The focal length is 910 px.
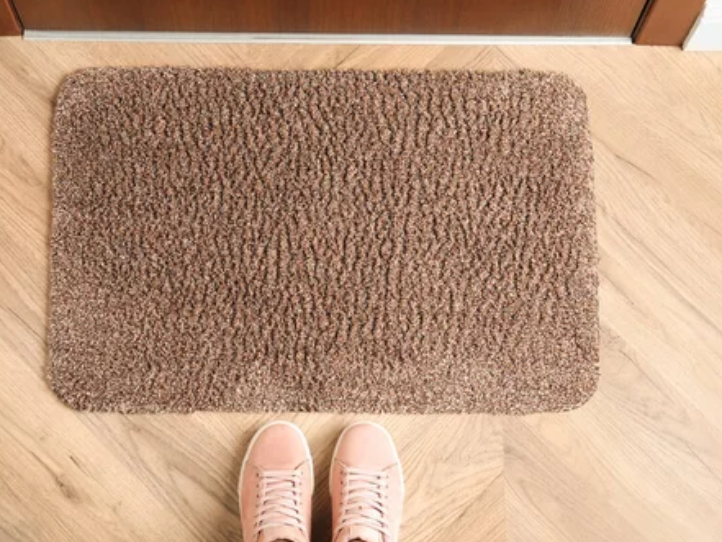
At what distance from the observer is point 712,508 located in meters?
1.12

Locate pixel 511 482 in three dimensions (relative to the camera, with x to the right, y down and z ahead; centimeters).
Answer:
(18, 26, 112)

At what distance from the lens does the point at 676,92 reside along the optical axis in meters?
1.25

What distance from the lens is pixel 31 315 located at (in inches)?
45.1

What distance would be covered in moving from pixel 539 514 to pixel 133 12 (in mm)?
822

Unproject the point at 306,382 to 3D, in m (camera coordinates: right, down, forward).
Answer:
(-0.07, 0.14, 1.13)

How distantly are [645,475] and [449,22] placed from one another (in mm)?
634

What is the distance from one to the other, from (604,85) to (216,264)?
1.89ft

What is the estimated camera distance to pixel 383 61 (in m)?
1.24

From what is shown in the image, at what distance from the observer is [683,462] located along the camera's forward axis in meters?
1.13

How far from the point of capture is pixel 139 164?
1.19 meters

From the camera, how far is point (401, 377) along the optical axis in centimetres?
114

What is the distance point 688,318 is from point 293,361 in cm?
51

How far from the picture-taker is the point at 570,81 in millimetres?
1239

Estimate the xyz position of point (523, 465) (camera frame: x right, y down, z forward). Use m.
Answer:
(0.20, 0.24, 1.12)

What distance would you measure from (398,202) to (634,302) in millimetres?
328

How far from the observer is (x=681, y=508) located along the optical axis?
44.1 inches

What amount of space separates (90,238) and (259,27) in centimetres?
36
